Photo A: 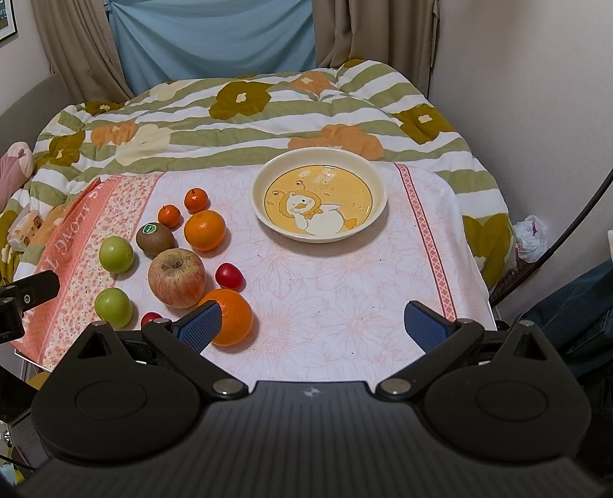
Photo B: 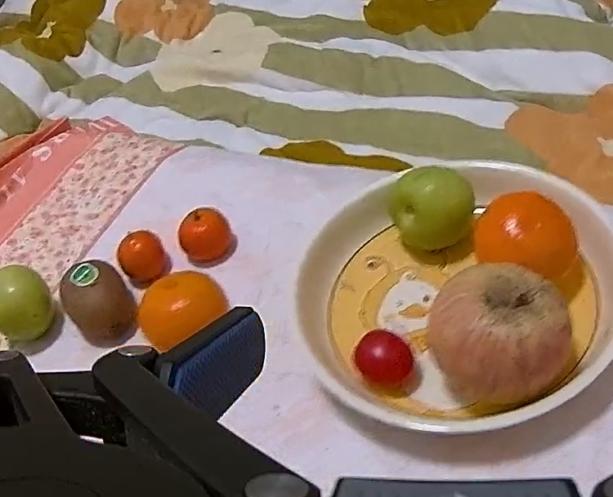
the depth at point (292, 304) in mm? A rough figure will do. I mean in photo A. 330
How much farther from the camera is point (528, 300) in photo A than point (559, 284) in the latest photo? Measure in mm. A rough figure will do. 410
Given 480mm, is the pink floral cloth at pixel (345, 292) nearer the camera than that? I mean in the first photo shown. Yes
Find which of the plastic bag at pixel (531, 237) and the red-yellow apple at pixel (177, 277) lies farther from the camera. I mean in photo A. plastic bag
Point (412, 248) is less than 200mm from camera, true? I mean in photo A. No
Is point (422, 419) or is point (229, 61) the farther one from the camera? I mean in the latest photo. point (229, 61)
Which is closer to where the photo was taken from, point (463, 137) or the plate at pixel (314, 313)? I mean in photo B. plate at pixel (314, 313)
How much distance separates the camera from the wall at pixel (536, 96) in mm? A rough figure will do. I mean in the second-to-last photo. 611
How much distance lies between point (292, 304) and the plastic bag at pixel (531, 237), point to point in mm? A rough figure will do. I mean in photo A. 807
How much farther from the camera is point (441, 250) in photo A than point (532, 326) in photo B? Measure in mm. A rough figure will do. 106
